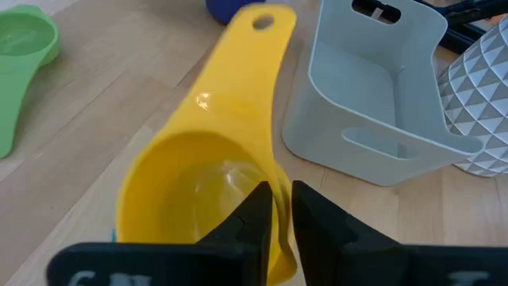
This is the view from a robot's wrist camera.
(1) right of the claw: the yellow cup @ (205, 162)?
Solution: no
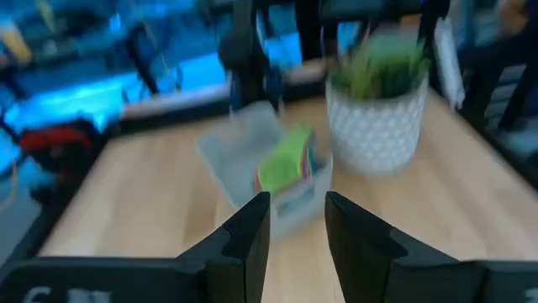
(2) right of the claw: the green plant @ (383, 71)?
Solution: yes
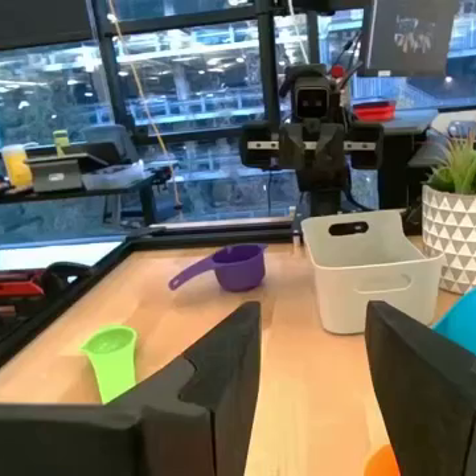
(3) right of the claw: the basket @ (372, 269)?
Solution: yes
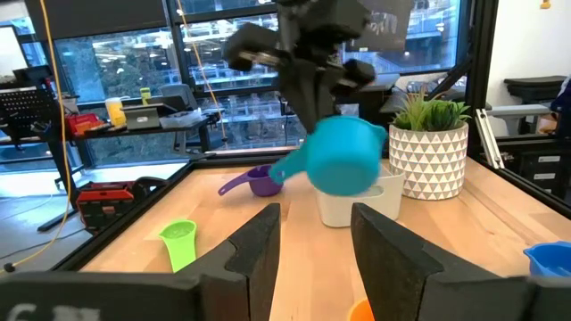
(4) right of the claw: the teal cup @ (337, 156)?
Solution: yes
